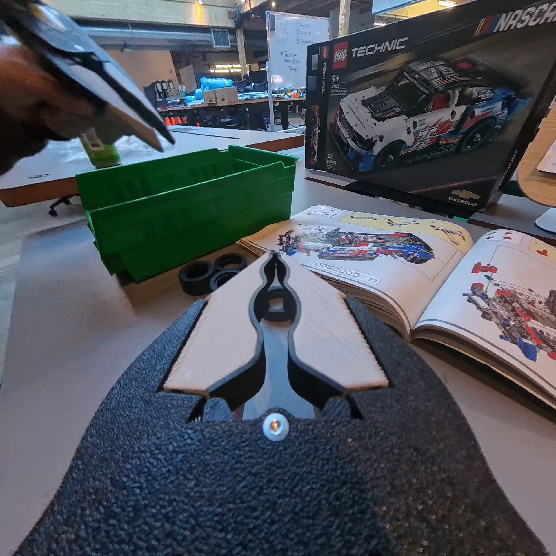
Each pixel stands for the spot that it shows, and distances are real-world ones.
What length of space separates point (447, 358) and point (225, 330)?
0.662 ft

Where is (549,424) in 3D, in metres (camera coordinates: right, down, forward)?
(0.179, 0.097, 0.154)

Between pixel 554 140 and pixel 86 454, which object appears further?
pixel 554 140

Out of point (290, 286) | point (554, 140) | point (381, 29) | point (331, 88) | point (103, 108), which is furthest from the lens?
point (331, 88)

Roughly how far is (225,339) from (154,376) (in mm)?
22

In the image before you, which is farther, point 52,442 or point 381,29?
point 381,29

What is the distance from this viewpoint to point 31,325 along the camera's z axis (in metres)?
0.255

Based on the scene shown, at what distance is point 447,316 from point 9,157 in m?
0.515

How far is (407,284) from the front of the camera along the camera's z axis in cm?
22.2

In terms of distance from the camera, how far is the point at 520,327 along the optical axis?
0.579 ft

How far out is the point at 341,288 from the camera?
0.243m

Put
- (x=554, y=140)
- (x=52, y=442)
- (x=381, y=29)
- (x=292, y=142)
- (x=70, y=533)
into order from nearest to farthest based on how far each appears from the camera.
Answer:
(x=70, y=533) → (x=52, y=442) → (x=554, y=140) → (x=381, y=29) → (x=292, y=142)

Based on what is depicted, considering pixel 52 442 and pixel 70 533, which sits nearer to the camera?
pixel 70 533

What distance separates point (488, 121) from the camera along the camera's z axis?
0.350 m

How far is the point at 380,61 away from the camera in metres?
0.434

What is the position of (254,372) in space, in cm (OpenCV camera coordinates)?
(-0.7, 2.8, 6.9)

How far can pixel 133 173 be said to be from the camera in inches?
15.73

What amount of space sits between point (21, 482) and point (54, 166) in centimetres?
67.2

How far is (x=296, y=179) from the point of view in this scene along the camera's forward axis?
616 mm

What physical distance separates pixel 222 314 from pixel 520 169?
0.421 metres

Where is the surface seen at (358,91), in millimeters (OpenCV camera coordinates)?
(168, -390, 490)

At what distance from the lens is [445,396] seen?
0.062 metres

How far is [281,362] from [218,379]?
14.4 centimetres
